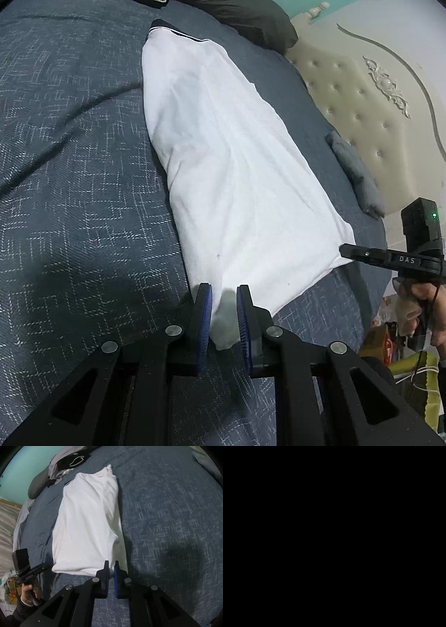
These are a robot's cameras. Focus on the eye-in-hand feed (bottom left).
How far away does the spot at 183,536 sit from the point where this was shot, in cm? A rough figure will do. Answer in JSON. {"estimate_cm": 10}
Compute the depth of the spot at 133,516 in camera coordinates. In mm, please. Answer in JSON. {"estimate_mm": 159}
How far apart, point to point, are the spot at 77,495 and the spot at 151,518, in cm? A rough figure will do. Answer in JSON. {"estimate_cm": 23}
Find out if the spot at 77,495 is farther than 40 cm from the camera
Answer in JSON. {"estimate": false}
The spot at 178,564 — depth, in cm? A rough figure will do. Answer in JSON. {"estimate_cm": 10}
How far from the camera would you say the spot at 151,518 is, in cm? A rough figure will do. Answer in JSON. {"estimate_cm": 14}
